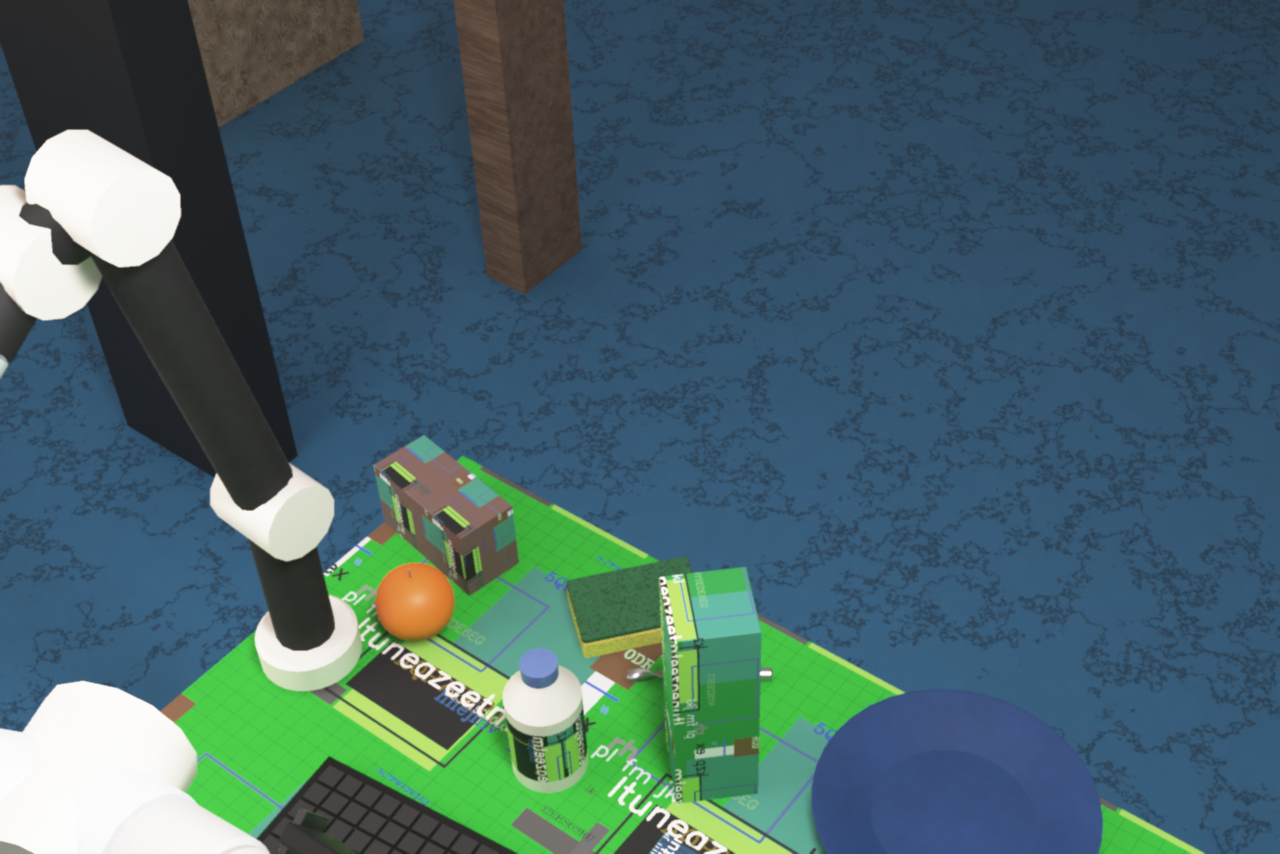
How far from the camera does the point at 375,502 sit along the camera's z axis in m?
2.640

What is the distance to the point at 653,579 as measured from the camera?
4.857ft

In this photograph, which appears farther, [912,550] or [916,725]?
[912,550]

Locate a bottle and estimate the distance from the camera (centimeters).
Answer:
(545, 723), 128.9 centimeters

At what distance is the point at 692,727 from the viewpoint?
1.270 metres

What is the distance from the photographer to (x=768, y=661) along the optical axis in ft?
4.727

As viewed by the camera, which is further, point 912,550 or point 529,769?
point 912,550

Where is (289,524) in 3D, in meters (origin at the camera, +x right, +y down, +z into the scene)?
(-0.276, 0.077, 1.307)

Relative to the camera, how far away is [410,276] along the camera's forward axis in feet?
10.084

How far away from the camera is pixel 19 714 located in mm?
2352

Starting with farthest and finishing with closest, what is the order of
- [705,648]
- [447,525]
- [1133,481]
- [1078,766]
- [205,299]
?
[1133,481], [205,299], [447,525], [1078,766], [705,648]

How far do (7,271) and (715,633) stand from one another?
542 mm

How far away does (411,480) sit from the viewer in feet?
4.962

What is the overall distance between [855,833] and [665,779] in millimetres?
161

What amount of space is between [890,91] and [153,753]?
9.190 ft

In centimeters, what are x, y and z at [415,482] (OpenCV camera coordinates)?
(-20.5, 5.1, 151.0)

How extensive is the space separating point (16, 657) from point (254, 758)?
3.946ft

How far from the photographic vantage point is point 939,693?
1.381 metres
